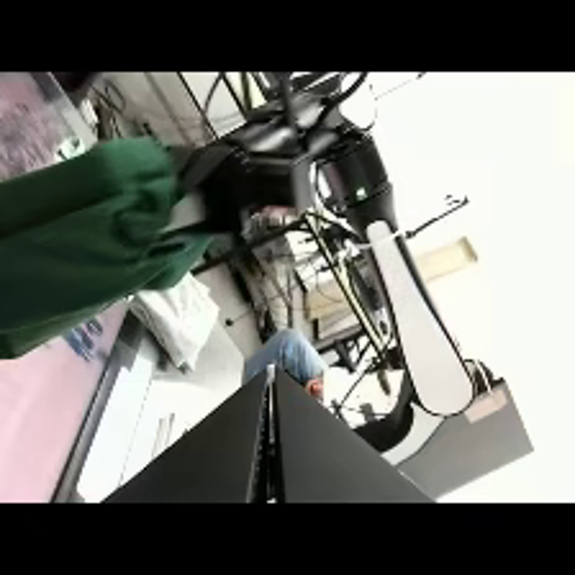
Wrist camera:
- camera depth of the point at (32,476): 613 millimeters
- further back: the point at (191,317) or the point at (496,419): the point at (496,419)
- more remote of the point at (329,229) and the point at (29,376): the point at (329,229)
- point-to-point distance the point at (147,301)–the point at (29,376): 237 millimeters
